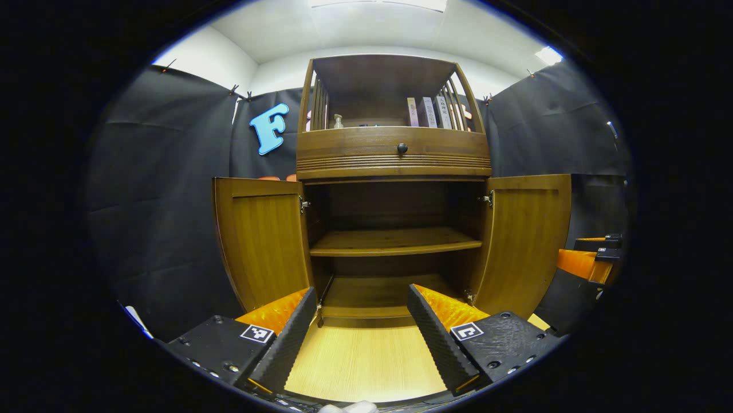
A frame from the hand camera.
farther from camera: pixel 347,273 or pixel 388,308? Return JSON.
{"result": "pixel 347,273"}

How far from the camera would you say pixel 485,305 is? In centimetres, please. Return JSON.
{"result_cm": 39.5}

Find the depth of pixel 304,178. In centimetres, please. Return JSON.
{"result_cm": 43.4}

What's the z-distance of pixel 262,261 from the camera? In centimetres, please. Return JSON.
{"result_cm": 27.8}

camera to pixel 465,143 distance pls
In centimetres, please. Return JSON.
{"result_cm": 40.7}

